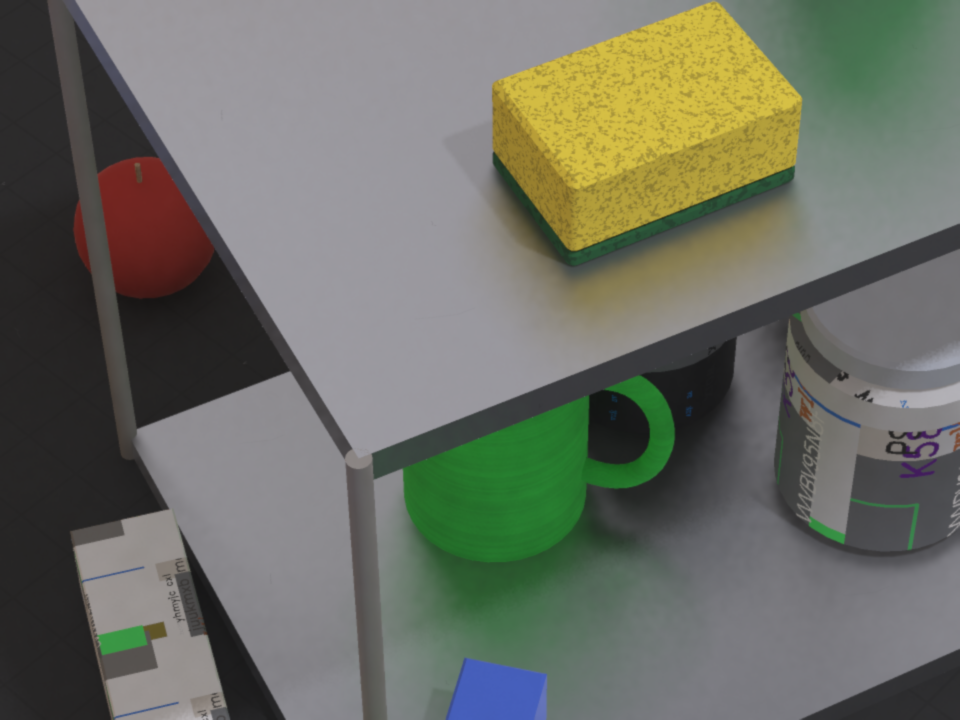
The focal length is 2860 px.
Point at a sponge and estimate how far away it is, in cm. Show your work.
Position in the image: (644, 131)
Endpoints: (508, 184), (783, 76)
Size in pixels = √((783 - 508)² + (184 - 76)²) = 295 px
Physical size ≈ 9.8 cm
Distance from the camera = focal length × physical size / size in pixels = 2860 × 9.8 / 295 = 95.0 cm
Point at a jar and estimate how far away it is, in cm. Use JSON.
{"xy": [876, 411], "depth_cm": 112.2}
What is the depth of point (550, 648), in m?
1.162
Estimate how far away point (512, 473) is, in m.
1.148
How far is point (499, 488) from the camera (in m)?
1.154
